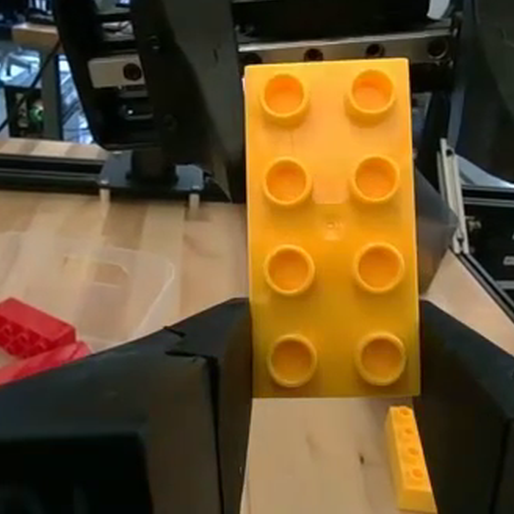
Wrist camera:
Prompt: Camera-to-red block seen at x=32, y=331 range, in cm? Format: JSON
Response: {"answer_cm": 34.7}

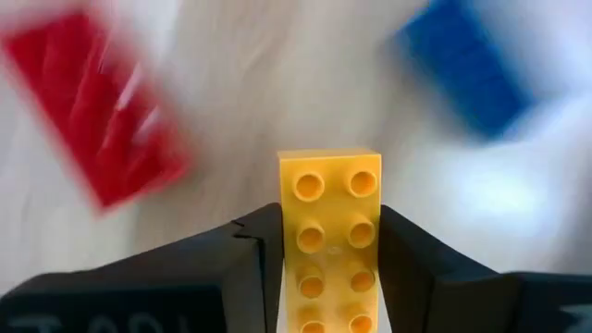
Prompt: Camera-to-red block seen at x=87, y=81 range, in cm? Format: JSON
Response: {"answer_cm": 10.8}

